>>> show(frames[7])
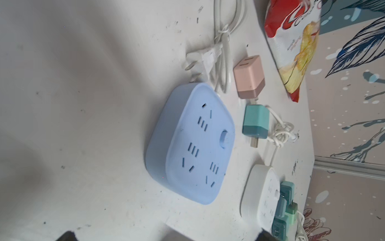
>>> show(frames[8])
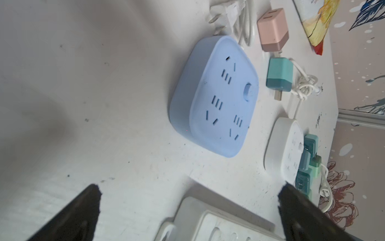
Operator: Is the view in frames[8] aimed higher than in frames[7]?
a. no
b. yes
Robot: a.
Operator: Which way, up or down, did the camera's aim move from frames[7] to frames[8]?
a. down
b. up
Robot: a.
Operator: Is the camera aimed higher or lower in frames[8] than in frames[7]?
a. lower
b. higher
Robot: a.
